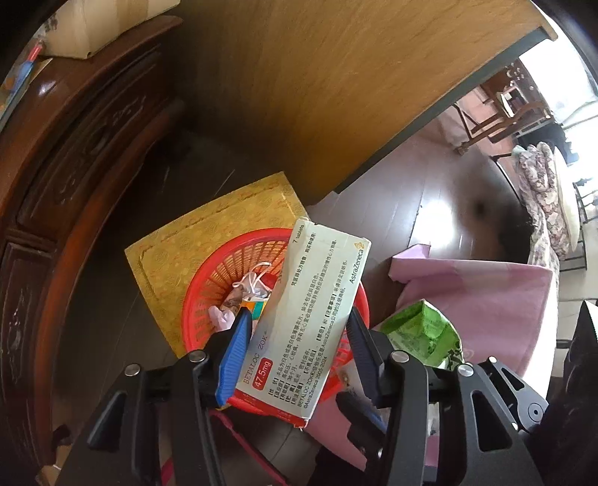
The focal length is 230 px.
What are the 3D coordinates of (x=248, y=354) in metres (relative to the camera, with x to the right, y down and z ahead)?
(-0.026, 0.051, 0.107)

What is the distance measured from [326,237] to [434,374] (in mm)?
90

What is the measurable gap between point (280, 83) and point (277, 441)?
89.5 cm

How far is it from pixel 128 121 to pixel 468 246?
126.1 cm

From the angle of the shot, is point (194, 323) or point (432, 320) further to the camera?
point (194, 323)

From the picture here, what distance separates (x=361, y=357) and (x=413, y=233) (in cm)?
78.8

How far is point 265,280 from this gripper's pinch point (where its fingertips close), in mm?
279

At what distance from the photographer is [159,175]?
0.53 metres

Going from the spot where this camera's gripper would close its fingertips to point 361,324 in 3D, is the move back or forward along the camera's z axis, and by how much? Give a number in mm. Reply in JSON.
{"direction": "back", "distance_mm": 28}

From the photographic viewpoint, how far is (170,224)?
37.9 cm

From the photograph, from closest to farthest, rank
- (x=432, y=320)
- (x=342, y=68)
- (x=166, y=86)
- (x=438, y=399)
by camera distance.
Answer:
1. (x=438, y=399)
2. (x=432, y=320)
3. (x=342, y=68)
4. (x=166, y=86)

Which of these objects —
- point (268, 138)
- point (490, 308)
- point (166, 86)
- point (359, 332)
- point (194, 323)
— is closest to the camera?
point (359, 332)

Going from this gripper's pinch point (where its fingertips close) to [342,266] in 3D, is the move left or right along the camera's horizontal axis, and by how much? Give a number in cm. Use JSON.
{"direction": "right", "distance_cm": 2.3}

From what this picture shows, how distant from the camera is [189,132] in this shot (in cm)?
56.3

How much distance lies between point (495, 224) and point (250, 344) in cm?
153.7

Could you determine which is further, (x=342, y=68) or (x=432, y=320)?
(x=342, y=68)

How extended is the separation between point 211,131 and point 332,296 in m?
0.61

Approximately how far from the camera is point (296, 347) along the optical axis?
106mm

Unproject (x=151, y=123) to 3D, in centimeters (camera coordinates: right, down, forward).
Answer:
(-28.7, -25.1, 32.1)

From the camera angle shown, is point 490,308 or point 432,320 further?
point 490,308

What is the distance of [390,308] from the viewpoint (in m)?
0.69

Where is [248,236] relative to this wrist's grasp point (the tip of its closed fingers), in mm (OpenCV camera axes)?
(-55, -54, 112)

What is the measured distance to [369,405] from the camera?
10.3 cm

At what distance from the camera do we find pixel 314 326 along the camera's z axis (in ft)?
0.36

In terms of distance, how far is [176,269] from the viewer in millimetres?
370

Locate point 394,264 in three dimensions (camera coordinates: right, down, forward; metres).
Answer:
(0.299, 0.035, 0.686)

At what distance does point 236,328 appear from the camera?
0.330 feet
